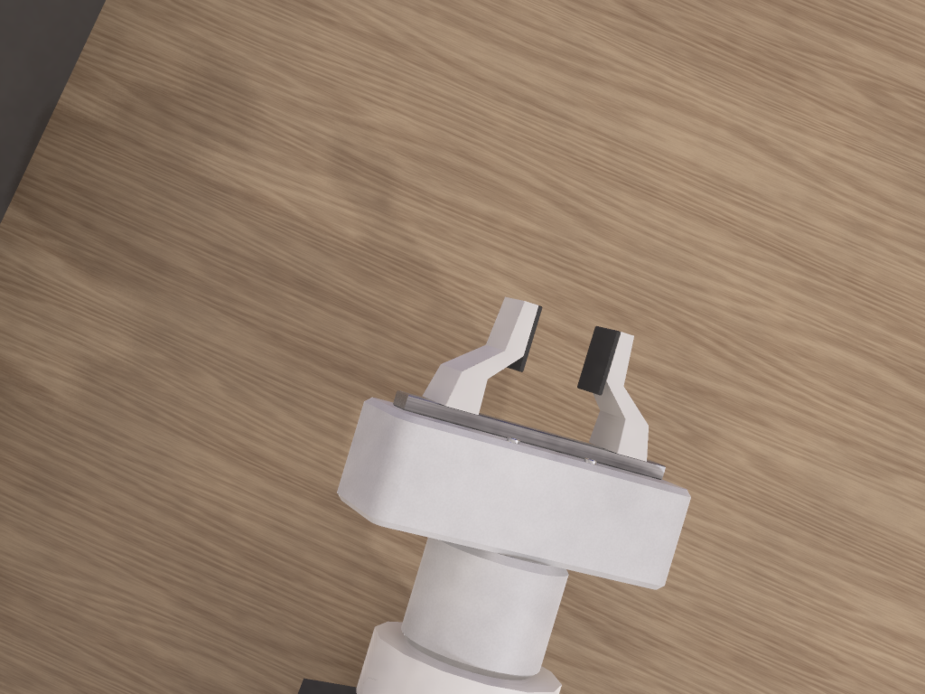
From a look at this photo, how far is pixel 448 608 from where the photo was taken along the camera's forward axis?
506mm

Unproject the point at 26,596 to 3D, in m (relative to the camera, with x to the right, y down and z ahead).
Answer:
(-0.196, 0.113, 0.615)

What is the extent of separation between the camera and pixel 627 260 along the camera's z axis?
62.6cm

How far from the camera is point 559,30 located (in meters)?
0.634

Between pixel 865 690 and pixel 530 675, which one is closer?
pixel 530 675

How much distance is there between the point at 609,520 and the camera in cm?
52.0

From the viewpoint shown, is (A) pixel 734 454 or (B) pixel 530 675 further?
(A) pixel 734 454

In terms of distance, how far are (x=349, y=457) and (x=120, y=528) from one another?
0.154 metres

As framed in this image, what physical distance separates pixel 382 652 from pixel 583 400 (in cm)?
16.6

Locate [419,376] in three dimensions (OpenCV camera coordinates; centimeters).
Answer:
(-2.0, 1.3, 62.3)

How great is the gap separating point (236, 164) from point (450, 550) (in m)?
0.224

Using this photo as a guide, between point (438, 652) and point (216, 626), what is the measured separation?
0.150 m

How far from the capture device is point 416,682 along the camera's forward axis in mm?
498

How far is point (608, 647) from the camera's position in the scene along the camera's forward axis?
614 mm

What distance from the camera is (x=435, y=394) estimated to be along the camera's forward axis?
1.683 feet

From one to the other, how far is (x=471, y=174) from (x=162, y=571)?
22.9 centimetres

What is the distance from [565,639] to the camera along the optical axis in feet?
2.015

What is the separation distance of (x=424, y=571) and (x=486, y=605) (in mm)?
31

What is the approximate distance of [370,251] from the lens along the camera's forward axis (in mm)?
627

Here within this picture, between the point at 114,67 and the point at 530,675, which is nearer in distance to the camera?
the point at 530,675

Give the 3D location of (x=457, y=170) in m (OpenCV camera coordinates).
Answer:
(-0.002, -0.081, 0.629)
